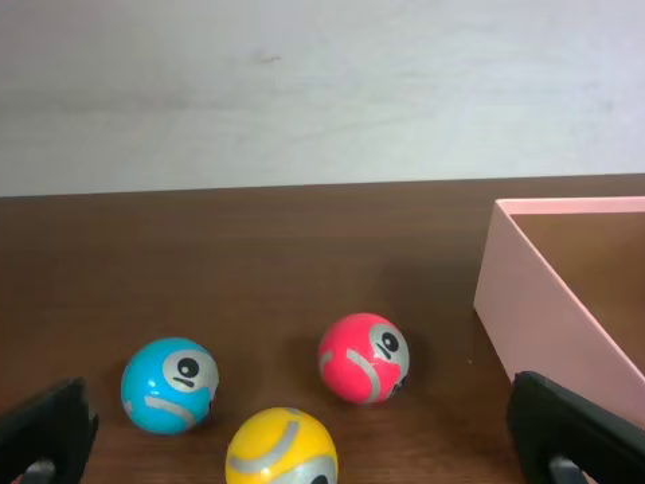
If the image is rotated 180 degrees, which side of the blue ball at (171, 378) does the yellow ball at (281, 452) end up on: right or left?
left
In which direction, left or right, would the blue ball at (171, 378) travel across the frame if it were brought toward the middle?
right
Suppose the gripper picks items starting from the bottom of the frame and working up. Which of the yellow ball at (281, 452) or the blue ball at (171, 378) does it pick first?
the yellow ball
